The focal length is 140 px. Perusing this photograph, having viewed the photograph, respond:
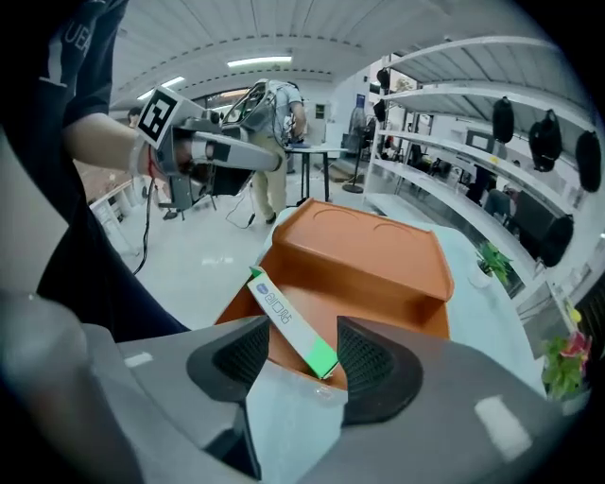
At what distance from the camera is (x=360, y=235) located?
191mm

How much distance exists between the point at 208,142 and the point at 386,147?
614.7 cm

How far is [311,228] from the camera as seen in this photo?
20.5cm

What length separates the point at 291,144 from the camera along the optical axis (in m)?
1.121

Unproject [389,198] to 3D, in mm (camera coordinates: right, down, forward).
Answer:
(1253, -659, 1788)

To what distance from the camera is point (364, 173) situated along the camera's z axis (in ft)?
9.209

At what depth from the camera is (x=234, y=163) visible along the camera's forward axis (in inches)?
5.51

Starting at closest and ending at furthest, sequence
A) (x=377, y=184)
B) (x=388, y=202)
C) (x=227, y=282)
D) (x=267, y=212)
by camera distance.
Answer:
(x=227, y=282)
(x=267, y=212)
(x=388, y=202)
(x=377, y=184)

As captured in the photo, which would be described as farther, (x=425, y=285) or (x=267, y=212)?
(x=267, y=212)

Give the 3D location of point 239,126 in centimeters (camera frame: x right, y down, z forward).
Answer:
(-40.6, -77.7, 73.6)

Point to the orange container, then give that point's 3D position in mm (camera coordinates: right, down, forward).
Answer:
(364,250), at (79, 8, 170)

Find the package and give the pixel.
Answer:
(285,319)

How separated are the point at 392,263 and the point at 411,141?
2.025 metres

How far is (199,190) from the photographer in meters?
0.166

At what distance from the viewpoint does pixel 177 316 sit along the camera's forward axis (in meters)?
0.792

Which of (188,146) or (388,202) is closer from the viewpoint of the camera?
(188,146)

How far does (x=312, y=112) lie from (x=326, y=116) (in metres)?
0.452

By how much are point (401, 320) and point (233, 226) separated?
1.709 m

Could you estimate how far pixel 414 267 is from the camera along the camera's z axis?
14.8cm
